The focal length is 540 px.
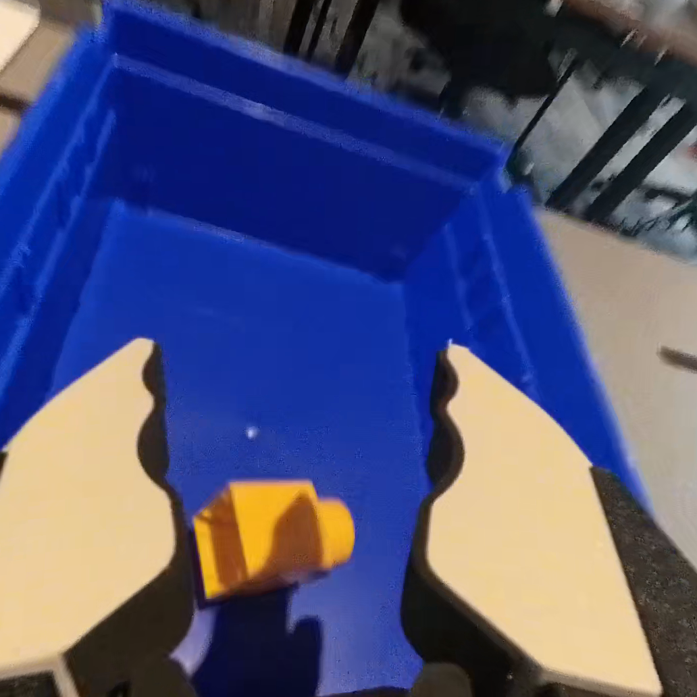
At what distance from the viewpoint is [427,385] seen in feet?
1.007

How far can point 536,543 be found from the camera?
0.245 feet

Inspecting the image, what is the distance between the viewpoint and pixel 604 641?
63mm

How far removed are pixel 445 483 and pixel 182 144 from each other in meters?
0.259

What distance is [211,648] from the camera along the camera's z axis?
191 mm

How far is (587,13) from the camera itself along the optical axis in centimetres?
164.8

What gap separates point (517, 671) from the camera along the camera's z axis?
62 mm

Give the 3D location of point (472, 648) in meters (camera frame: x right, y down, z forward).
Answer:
(0.015, 0.037, 0.066)

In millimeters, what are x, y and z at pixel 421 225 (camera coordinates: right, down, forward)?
(43, -72, 339)

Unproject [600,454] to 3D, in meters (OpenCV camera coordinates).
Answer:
(0.088, 0.038, 0.199)

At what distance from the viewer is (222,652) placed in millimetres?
191

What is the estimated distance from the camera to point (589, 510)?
0.081m

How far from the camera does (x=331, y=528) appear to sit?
0.619ft
